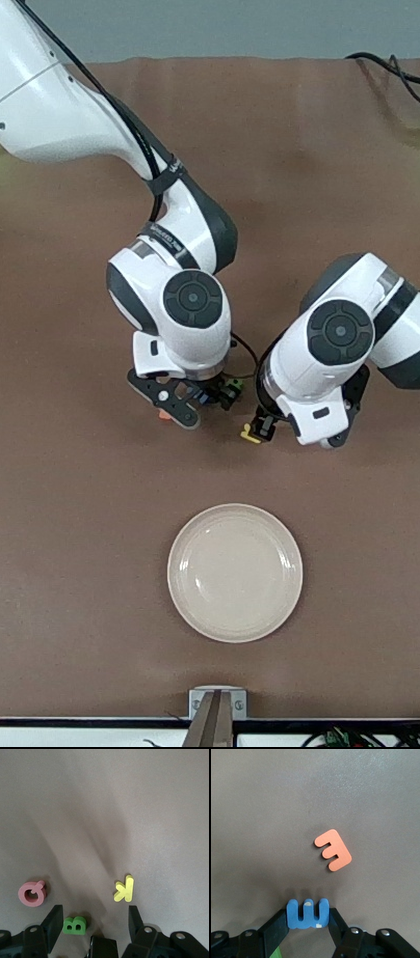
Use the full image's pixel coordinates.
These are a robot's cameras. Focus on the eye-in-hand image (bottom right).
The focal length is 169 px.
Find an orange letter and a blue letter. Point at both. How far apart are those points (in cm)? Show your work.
Orange letter: at (333, 850), depth ≈ 13.7 cm
Blue letter: at (308, 913), depth ≈ 13.9 cm
Offset in the image plane ≈ 5.6 cm
Depth offset = 13.9 − 13.7 = 0.2 cm
Total distance = √(offset in the image plane² + depth offset²) = √(5.6² + 0.2²) = 5.6 cm
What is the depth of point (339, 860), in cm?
13.8
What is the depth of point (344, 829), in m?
0.143
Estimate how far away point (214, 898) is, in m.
0.148
